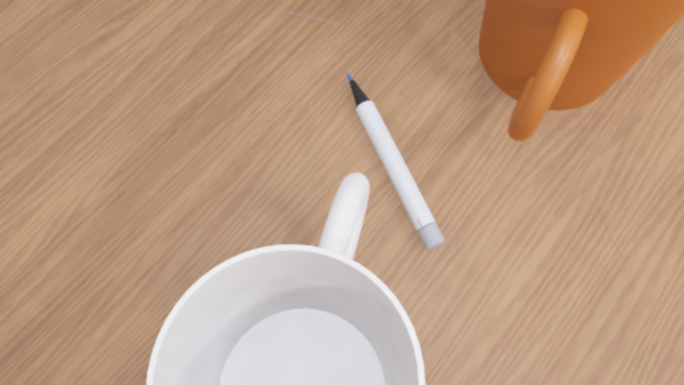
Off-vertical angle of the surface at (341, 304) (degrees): 6 deg
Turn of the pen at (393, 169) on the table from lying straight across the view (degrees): 67 deg
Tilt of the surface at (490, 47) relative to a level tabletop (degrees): 84 deg
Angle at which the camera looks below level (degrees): 68 deg
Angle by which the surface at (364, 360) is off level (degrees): 0 deg
